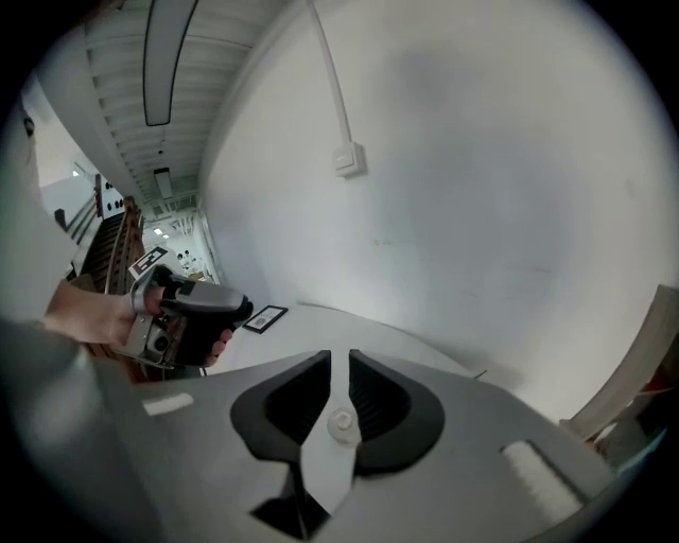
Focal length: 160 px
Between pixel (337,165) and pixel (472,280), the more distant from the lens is pixel (337,165).
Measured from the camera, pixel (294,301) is 101.9 centimeters away.
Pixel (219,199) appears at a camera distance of 150.7 centimeters.
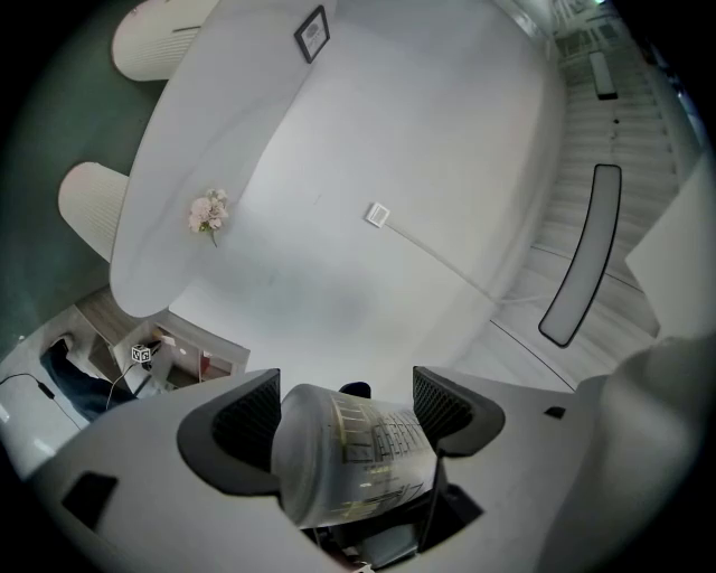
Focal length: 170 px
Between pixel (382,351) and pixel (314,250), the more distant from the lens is pixel (382,351).
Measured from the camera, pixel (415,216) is 101.8 centimeters away.
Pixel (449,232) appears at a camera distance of 107.8 centimeters.
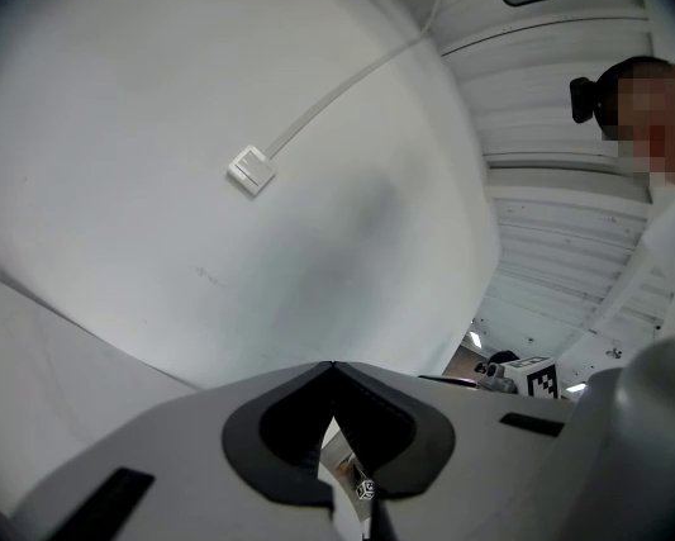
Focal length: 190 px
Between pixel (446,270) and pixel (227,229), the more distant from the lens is pixel (446,270).
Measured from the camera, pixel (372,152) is 57.0 centimeters away.
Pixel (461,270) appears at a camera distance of 114.7 centimeters.
